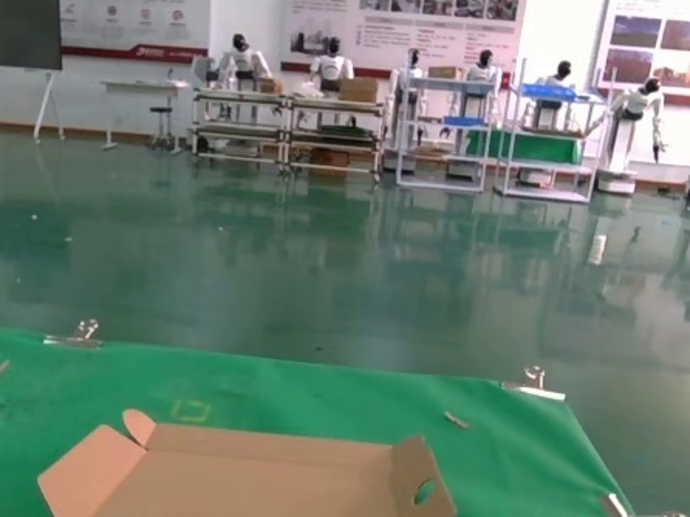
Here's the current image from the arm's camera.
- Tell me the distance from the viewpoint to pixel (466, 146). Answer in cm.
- Estimated at 612 centimetres.
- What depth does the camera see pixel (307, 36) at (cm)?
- 622 centimetres from the camera.
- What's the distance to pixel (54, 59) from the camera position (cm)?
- That's 605 centimetres.
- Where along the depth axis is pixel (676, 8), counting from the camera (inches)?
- It's roughly 231 inches from the lens.
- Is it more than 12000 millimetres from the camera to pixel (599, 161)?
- no
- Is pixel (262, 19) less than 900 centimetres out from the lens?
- yes
